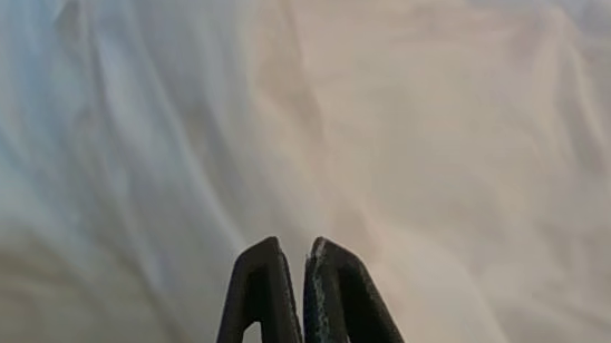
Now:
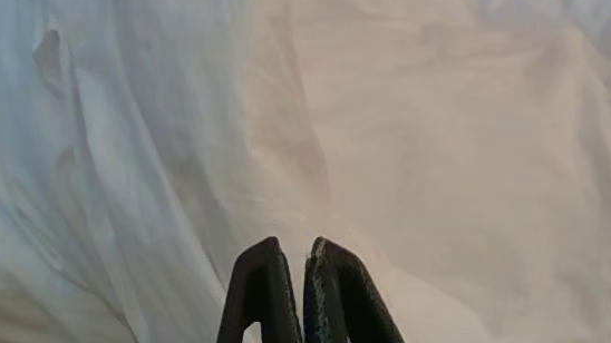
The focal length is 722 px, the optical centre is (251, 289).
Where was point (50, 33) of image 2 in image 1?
[70, 3]
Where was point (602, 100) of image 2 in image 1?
[579, 69]
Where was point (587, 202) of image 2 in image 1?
[562, 159]
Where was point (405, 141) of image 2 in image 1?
[396, 105]
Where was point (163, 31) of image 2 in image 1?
out of view
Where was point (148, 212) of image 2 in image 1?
[162, 155]
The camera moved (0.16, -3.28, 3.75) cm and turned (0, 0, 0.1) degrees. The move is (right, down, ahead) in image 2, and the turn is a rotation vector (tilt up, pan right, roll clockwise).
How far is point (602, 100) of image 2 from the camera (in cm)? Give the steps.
In image 1: (579, 69)
Lens distortion: small
With the camera's turn undone = (579, 69) rotated by (0, 0, -0.1) degrees = (579, 68)
Parallax in y = 68 - 100 = -32 px
Pixels from centre = 68 - 289 = -221 px
Depth = (focal length * move down - pixels from centre * move ahead) / parallax = (722 * (-3.28) - (-221) * 3.75) / (-32) = (-2368.16 - (-828.75)) / (-32) = -1539.41 / (-32) = 48.1 cm
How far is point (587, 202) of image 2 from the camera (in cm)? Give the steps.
In image 1: (562, 159)
Lens distortion: small
With the camera's turn undone = (562, 159) rotated by (0, 0, -0.1) degrees = (562, 158)
Parallax in y = 158 - 202 = -44 px
Pixels from centre = 158 - 289 = -131 px
Depth = (focal length * move down - pixels from centre * move ahead) / parallax = (722 * (-3.28) - (-131) * 3.75) / (-44) = (-2368.16 - (-491.25)) / (-44) = -1876.91 / (-44) = 42.7 cm
